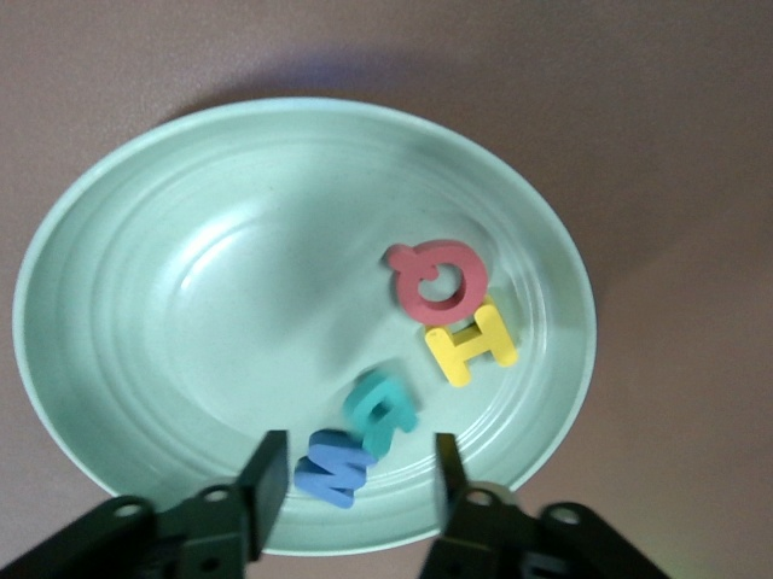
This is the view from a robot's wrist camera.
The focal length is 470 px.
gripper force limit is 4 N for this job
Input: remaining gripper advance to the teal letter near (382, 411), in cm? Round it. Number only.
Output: 3
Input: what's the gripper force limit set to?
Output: The gripper force limit is 4 N.
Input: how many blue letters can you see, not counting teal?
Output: There's one blue letter.
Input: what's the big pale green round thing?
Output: It's a plate.
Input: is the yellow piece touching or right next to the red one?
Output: yes, right next to it
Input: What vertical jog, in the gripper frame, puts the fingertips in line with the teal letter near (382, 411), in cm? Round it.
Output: up: 1
